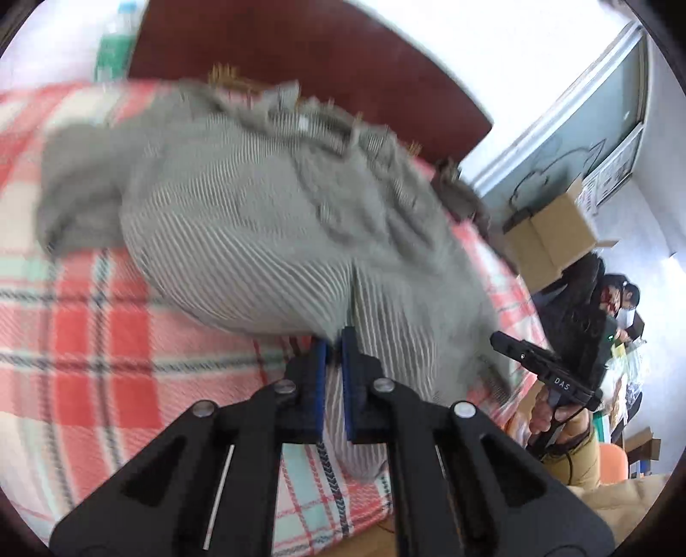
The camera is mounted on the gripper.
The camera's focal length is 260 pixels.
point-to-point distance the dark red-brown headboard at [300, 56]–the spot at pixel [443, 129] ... 15.8 in
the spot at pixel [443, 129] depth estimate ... 22.4 in
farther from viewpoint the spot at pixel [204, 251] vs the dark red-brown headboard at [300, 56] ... the dark red-brown headboard at [300, 56]
